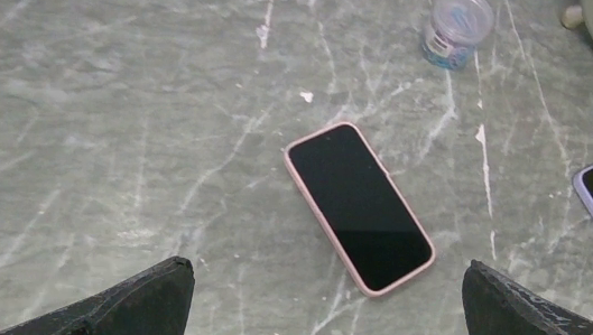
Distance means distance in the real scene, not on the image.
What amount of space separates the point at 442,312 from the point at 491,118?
0.211m

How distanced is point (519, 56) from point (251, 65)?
295mm

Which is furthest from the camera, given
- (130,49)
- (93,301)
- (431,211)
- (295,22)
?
(295,22)

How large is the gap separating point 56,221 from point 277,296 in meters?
0.179

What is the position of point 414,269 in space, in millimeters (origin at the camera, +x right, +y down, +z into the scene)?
(99, 86, 395)

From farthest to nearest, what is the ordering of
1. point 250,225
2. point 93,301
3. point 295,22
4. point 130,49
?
point 295,22, point 130,49, point 250,225, point 93,301

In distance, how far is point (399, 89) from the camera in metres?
0.484

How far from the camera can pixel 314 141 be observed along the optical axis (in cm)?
43.3

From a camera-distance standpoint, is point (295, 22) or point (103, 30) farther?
point (295, 22)

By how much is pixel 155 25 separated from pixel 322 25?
0.524ft

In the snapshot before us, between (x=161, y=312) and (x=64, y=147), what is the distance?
32.9cm

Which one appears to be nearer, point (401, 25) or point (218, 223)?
point (218, 223)

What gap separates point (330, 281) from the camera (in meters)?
0.393

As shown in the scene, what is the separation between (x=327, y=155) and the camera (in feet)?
1.407

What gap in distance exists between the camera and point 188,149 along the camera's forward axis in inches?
16.83

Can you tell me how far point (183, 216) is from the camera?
0.401 metres

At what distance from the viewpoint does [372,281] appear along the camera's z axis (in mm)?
386

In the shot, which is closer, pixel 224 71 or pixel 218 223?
pixel 218 223

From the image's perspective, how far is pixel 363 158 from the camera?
1.418 feet

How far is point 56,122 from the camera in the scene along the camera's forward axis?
0.422m

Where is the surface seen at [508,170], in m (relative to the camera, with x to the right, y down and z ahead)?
(0.210, 0.003, 0.462)

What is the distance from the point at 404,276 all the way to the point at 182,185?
0.199 metres

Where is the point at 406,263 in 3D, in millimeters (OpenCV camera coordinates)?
(93, 81, 396)
